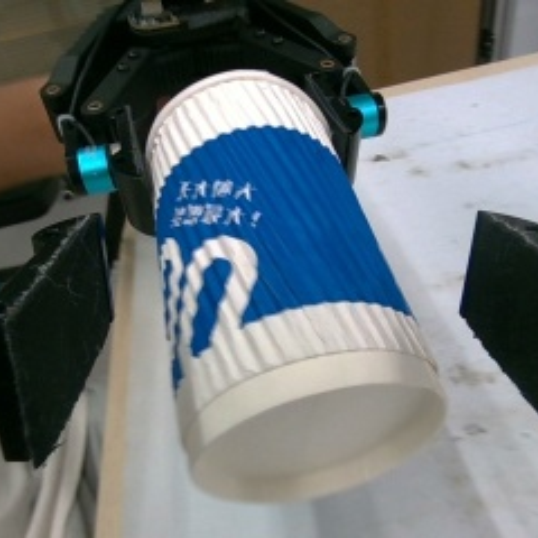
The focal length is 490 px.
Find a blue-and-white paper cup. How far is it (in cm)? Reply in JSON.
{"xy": [310, 395], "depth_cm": 8.7}
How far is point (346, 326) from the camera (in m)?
0.093
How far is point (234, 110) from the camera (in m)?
0.132
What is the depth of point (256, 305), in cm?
9.7
